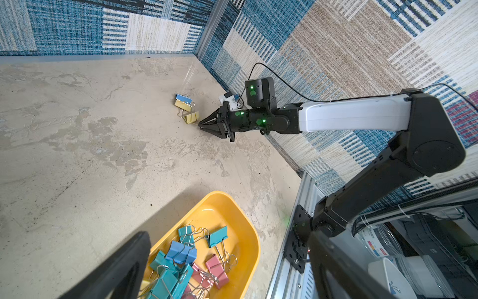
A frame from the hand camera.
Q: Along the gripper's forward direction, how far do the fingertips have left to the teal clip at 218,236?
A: 18.3 centimeters.
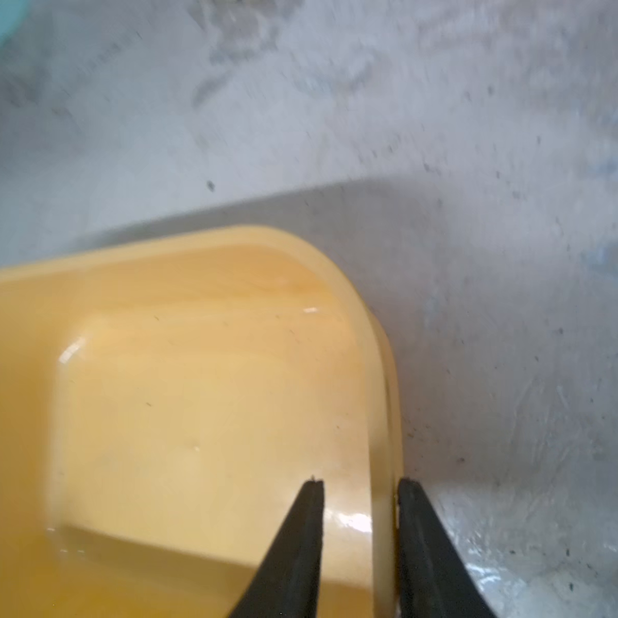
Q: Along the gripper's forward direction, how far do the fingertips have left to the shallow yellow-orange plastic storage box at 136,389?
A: 10.1 centimeters.
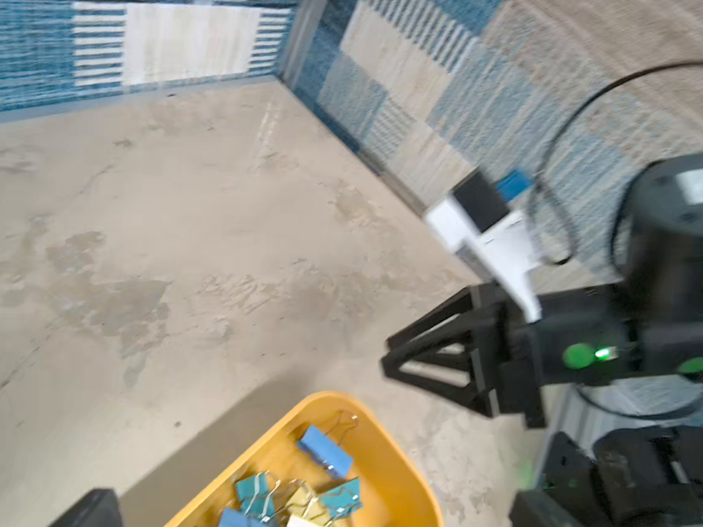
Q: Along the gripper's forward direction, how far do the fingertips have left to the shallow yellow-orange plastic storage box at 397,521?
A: 17.9 centimeters.
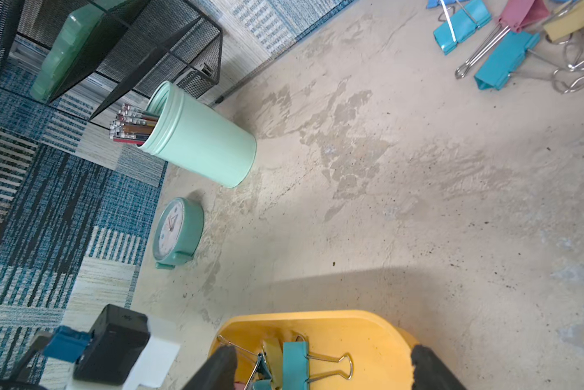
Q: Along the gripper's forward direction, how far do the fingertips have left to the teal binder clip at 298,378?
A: 12.3 centimeters.
